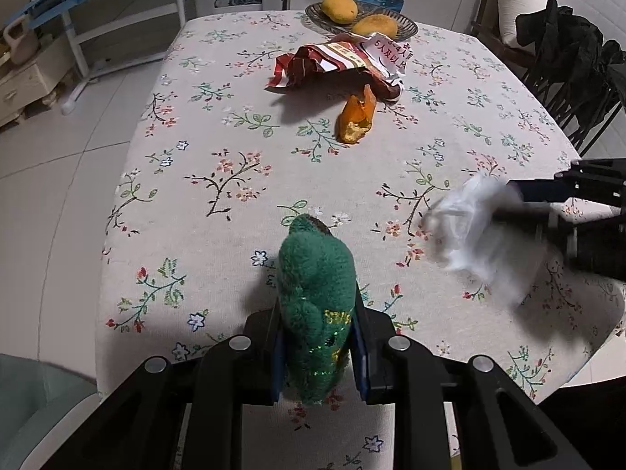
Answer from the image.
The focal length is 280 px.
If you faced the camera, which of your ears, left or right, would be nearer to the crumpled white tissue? Left
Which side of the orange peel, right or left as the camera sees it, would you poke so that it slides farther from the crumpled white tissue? Right
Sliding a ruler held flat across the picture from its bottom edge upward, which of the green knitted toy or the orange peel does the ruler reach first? The green knitted toy
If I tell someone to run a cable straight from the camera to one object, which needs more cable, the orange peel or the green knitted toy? The orange peel
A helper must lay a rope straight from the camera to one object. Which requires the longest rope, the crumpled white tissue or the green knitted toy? The crumpled white tissue
